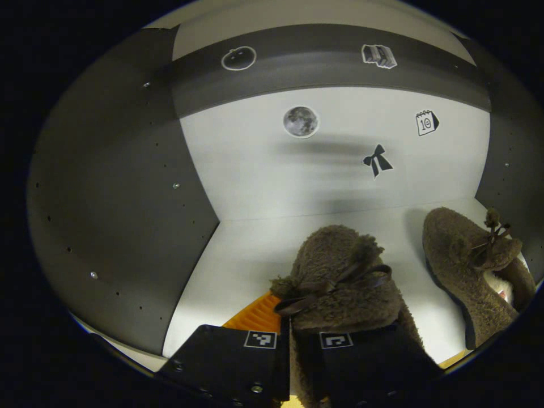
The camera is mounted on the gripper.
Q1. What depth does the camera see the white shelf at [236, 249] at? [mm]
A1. 255 millimeters

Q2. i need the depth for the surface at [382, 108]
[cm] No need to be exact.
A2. 17 centimeters

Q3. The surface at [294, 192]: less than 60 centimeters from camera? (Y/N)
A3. Y

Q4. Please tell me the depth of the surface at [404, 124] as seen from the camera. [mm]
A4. 171 millimeters

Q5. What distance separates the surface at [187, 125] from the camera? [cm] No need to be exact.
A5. 22 centimeters

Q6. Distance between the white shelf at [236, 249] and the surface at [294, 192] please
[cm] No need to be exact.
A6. 13 centimeters

